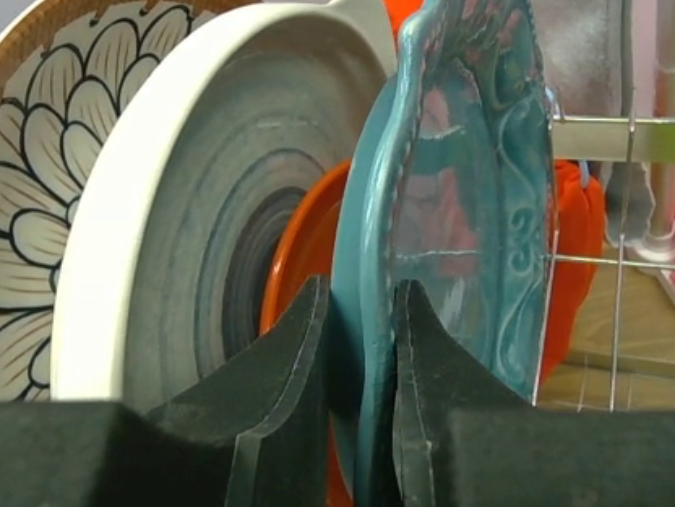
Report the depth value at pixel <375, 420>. about 112 mm
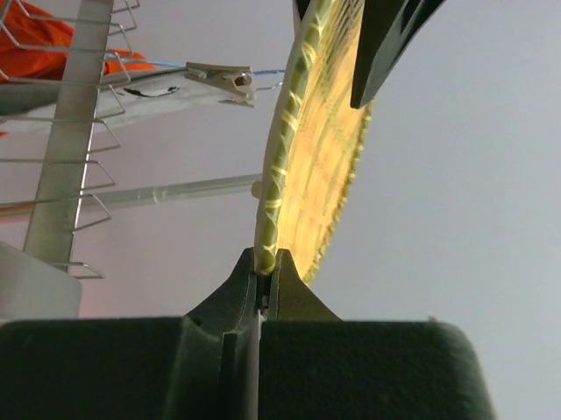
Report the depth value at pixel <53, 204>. about 212 mm
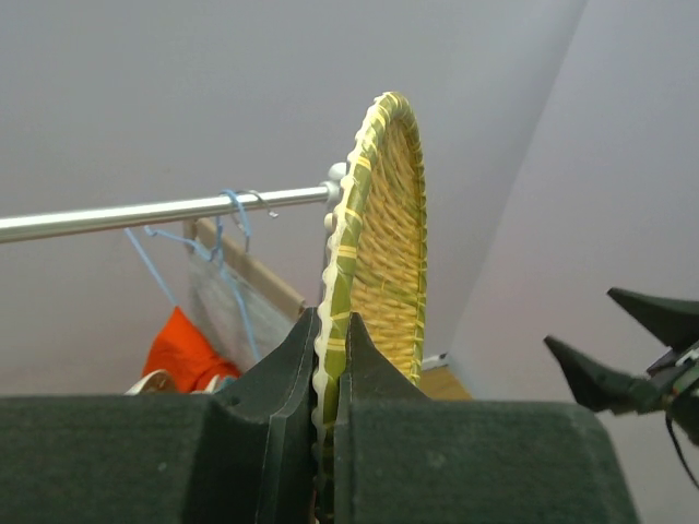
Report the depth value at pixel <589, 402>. about 392 mm
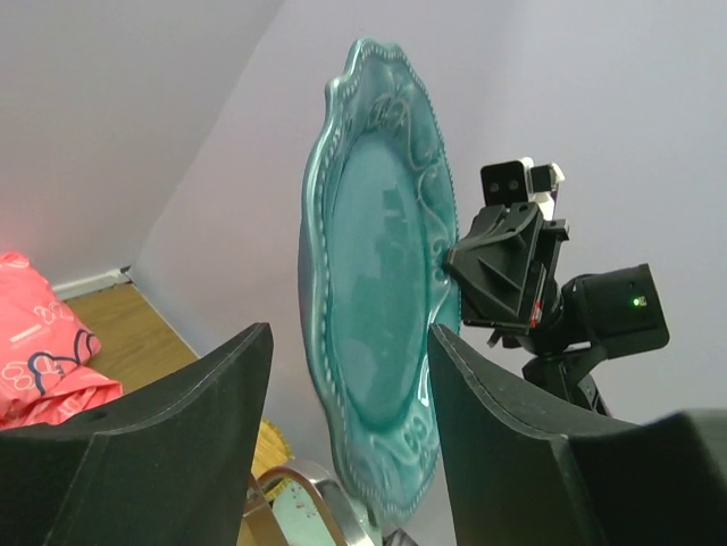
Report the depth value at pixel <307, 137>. about 709 mm
